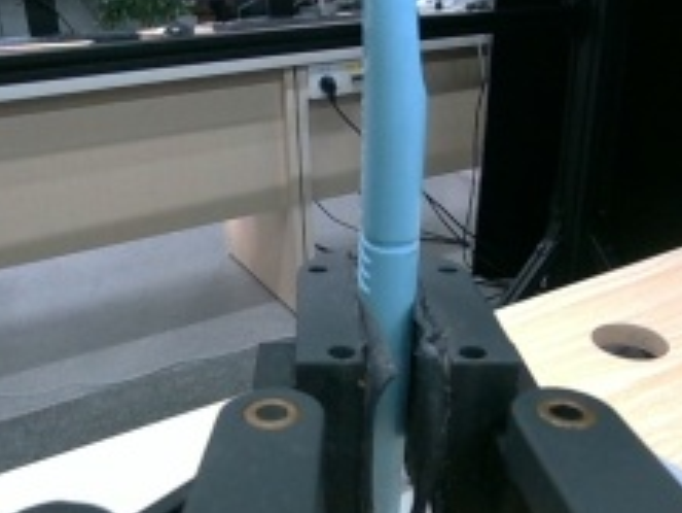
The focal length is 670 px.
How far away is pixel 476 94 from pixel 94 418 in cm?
130.0

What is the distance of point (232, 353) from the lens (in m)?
1.715

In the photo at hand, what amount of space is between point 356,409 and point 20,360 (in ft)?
6.061

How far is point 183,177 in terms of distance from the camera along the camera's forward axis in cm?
152.7

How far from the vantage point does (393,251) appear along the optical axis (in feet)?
0.287

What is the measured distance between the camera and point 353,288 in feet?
0.319

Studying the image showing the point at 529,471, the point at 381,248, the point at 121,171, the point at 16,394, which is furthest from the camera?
the point at 16,394

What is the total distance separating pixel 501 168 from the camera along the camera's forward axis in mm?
1509

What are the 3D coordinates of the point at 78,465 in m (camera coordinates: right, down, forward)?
(-0.145, 0.115, 0.364)

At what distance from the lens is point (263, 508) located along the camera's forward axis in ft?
0.187

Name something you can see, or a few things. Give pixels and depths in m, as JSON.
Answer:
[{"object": "light-blue toothbrush", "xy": [390, 122], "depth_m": 0.082}]

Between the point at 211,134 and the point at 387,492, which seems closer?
the point at 387,492

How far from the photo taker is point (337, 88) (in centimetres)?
162.4

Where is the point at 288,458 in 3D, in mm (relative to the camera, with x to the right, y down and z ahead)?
(-5, 19, 63)

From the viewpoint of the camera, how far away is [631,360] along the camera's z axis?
1.470 ft

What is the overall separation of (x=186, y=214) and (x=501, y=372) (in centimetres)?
154.5

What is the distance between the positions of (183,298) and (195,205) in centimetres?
50.7

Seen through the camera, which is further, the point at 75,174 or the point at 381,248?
the point at 75,174
